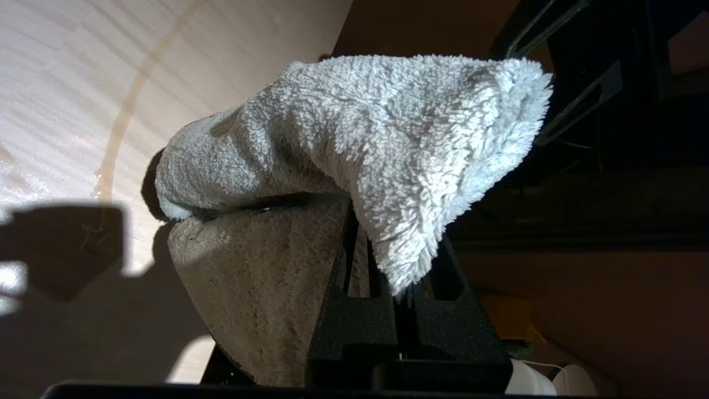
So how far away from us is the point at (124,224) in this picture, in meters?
0.281 meters
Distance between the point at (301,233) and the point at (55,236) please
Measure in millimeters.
209 millimeters
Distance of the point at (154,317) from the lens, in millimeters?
287 millimeters
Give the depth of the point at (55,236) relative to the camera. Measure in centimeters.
25.0 centimeters
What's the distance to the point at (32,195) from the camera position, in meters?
0.245 meters
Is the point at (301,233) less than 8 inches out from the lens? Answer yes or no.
yes
